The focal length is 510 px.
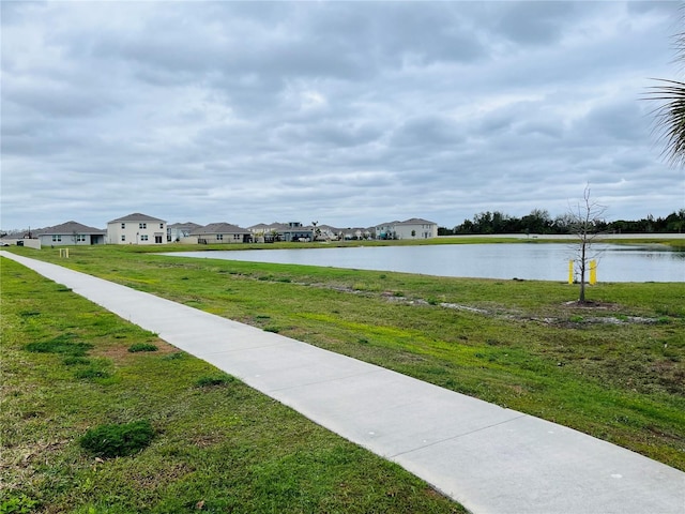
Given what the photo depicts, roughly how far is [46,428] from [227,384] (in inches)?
74.2

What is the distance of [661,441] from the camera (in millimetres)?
4770

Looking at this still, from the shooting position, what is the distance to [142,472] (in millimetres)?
3803

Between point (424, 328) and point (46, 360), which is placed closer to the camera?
point (46, 360)

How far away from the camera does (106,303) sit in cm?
1296

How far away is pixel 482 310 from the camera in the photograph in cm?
1459

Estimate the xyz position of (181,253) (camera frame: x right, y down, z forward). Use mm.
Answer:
(-21379, -497, 67375)

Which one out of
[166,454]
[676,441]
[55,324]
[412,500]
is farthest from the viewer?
[55,324]

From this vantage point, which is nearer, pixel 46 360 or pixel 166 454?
pixel 166 454

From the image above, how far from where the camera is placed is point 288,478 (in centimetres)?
367

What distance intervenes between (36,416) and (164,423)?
4.31 feet

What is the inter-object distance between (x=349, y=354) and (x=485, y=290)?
12.5 meters

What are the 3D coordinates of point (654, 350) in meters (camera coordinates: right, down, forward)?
(5.70, 1.71, 9.28)

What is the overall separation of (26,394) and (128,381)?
1.05 metres

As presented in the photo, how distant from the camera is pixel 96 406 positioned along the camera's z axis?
17.1ft

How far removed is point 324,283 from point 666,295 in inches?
504

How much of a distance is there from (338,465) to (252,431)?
1046 millimetres

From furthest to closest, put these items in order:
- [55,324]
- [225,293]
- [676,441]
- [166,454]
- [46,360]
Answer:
[225,293]
[55,324]
[46,360]
[676,441]
[166,454]

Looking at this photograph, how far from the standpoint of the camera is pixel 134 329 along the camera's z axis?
9.38 m

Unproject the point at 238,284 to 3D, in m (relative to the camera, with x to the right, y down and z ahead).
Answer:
(-4.41, 1.15, 21.44)

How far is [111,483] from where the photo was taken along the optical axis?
3.65 metres

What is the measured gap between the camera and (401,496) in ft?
11.3
